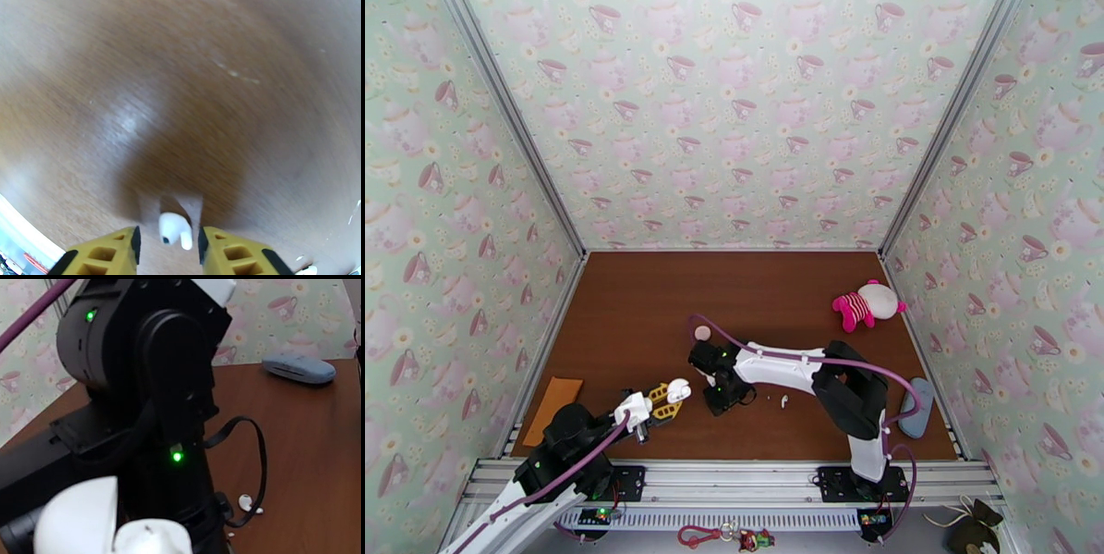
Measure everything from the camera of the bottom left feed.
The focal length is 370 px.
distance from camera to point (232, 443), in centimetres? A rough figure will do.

53

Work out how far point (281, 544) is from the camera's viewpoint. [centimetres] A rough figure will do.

35

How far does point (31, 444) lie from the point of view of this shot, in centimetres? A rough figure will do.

18

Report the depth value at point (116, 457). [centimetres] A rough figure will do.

17

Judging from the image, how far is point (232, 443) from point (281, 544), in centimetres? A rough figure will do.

21

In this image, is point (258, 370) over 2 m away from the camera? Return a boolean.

False

